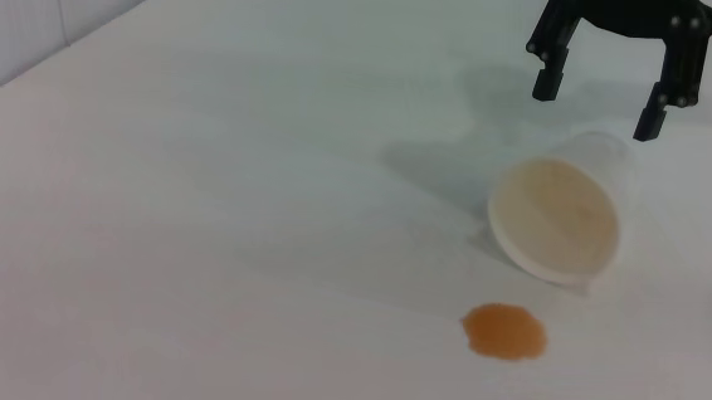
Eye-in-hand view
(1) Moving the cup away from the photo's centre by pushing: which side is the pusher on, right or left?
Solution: left
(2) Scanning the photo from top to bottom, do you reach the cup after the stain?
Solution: no
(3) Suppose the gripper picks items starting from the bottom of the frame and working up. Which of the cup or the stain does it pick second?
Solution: the cup
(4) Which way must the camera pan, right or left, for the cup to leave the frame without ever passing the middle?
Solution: left
